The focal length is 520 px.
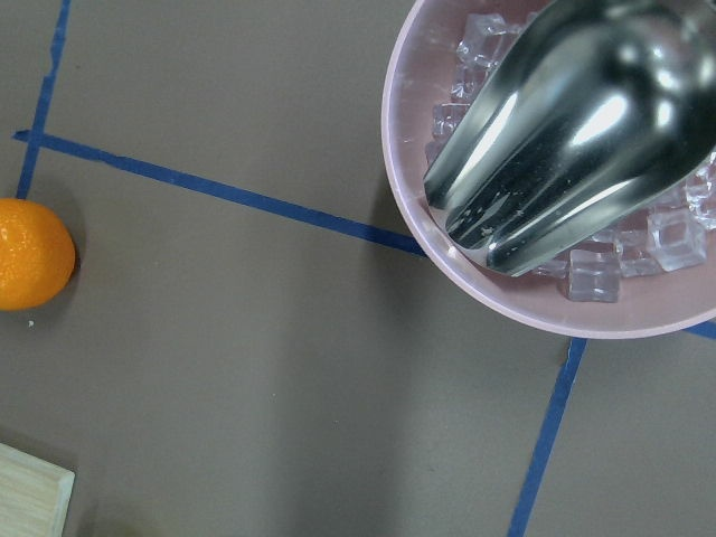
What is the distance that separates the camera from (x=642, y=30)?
229 mm

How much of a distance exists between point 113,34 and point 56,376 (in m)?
0.25

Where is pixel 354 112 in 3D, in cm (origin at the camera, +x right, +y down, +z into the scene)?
(-0.4, -10.2, 34.3)

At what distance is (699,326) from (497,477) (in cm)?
15.7

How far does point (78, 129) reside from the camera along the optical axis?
37.4 cm

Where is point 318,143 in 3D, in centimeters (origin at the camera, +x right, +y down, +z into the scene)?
(-2.8, -8.3, 34.7)

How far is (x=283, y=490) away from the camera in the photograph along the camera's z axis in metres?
0.36

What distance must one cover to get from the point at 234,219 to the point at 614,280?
0.790ft

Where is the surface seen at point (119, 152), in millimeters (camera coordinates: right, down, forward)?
(-172, -82, 370)

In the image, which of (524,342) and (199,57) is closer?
(524,342)

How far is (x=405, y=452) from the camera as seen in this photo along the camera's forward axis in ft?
1.14

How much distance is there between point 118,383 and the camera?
377 mm

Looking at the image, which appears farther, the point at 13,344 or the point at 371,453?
the point at 13,344

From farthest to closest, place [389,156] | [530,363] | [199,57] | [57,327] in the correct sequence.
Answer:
[57,327] > [199,57] > [530,363] > [389,156]

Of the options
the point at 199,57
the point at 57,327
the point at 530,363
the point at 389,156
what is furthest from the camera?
the point at 57,327

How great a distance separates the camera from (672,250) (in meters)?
0.27

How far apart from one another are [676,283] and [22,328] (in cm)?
43.4

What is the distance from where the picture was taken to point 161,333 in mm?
370

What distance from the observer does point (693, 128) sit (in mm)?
228

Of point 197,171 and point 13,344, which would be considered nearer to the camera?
point 197,171

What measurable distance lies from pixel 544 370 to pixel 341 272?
0.14m

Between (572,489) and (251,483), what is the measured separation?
21.5 centimetres

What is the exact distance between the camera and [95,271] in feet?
1.23
